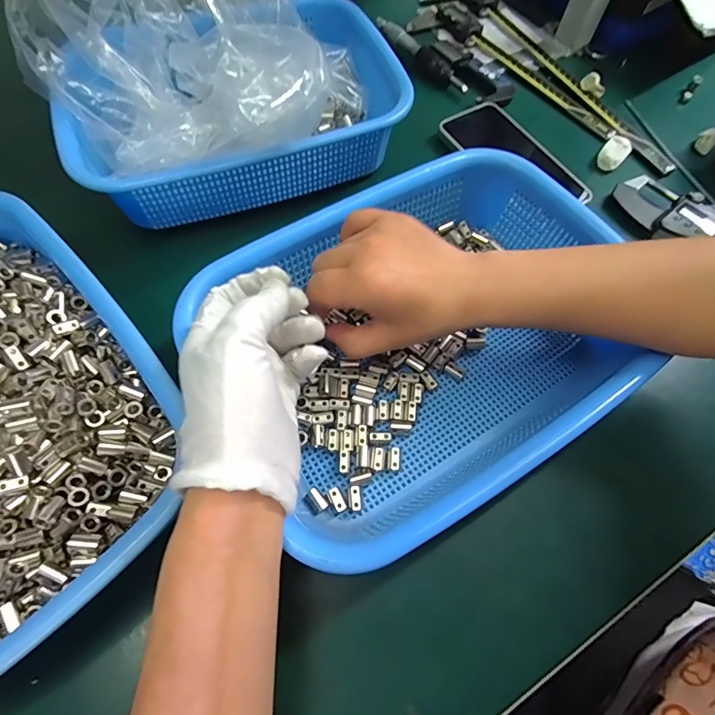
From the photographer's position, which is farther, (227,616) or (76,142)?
(76,142)

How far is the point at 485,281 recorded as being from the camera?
24.5cm

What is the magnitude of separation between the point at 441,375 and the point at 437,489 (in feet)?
0.269

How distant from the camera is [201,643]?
0.163 meters

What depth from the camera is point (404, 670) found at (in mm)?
246

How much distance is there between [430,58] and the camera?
0.466 m

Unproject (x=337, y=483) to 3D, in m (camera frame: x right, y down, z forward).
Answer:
(-0.013, 0.083, 0.281)

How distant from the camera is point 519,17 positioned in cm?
52.3

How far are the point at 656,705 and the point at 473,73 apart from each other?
553 mm

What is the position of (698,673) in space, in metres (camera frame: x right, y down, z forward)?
(0.169, 0.157, 0.217)

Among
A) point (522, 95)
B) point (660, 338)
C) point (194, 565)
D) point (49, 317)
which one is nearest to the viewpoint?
point (194, 565)

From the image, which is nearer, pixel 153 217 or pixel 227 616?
pixel 227 616

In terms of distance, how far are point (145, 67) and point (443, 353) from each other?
1.101 feet

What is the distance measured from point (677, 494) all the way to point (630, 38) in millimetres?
544

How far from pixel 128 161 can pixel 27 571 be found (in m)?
0.266

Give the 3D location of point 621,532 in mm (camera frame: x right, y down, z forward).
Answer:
(170, 112, 277)

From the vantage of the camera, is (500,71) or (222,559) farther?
(500,71)

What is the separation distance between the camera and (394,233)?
25.2 cm

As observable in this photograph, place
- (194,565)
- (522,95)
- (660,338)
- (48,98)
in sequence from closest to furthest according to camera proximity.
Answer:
(194,565) < (660,338) < (48,98) < (522,95)

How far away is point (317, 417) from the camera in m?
0.292

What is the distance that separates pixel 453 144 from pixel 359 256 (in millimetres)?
248

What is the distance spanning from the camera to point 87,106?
33.3 centimetres

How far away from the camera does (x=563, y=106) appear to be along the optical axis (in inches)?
18.01
